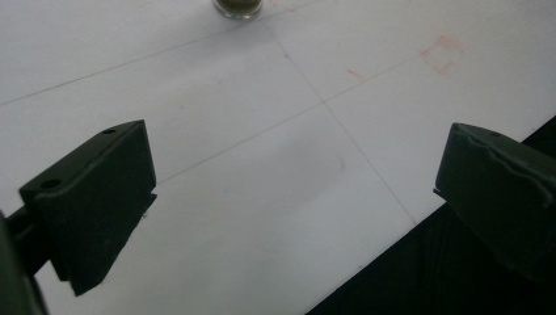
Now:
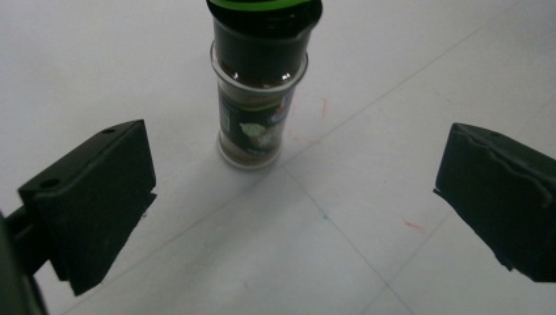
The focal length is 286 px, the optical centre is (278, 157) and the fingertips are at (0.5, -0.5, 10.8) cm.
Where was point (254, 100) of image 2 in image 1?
out of view
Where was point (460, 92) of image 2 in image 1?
out of view
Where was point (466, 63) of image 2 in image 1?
out of view
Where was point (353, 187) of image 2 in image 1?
[313, 42]
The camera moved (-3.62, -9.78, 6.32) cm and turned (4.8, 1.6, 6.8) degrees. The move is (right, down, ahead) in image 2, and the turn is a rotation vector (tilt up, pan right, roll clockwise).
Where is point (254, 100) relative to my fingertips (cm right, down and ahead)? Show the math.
Match in image 1: out of view, so can't triangulate
Depth by eye: about 12.2 cm
Right of the camera = (x - centre x) * depth / focal length = (254 - 278) * 12.2 / 286 = -1.0 cm
Down from the camera = (y - centre y) * depth / focal length = (100 - 157) * 12.2 / 286 = -2.4 cm
From the fingertips = (right, down, depth) - fingertips = (-1.0, -2.4, 12.2) - (0.5, -0.5, 10.8) = (-1.5, -1.9, 1.4) cm
If I closed now, would that point be between the fingertips? no
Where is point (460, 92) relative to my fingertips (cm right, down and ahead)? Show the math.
Match in image 1: out of view, so can't triangulate
Depth by eye: about 24.1 cm
Right of the camera: about 15.6 cm
Down from the camera: about -5.6 cm
From the fingertips = (right, down, depth) - fingertips = (15.6, -5.6, 24.1) - (0.5, -0.5, 10.8) = (15.1, -5.1, 13.3) cm
If I closed now, would that point be between the fingertips? no
